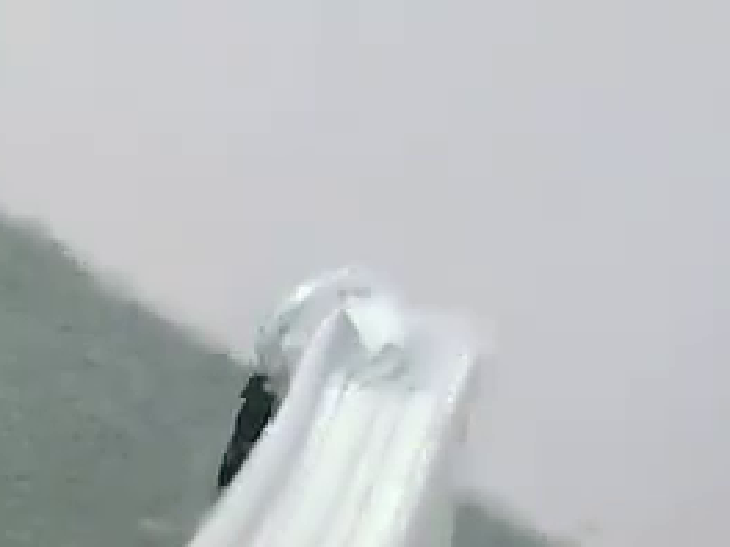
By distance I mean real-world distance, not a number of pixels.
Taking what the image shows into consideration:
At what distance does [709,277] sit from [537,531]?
0.426ft

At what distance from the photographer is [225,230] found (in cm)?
58.2

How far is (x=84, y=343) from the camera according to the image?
1.710 ft

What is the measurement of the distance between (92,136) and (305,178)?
0.107 m

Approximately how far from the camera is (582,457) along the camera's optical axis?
546 mm

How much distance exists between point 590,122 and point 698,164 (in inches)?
1.76

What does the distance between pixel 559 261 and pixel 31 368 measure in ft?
0.728

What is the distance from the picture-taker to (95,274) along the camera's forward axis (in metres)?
0.576

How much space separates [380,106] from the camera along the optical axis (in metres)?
0.541

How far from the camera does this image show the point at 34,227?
1.944 ft

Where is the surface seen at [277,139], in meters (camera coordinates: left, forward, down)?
(0.039, 0.563, -0.059)

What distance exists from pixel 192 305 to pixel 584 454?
0.626ft

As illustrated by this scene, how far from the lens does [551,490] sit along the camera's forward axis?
554mm

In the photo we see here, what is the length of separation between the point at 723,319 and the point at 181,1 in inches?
10.57

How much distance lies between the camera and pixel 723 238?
50.0cm

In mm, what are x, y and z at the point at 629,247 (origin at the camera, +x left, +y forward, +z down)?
(-107, 516, -10)

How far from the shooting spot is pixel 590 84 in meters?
0.504

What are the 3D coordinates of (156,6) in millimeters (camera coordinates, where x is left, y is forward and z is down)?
(93, 566, -118)
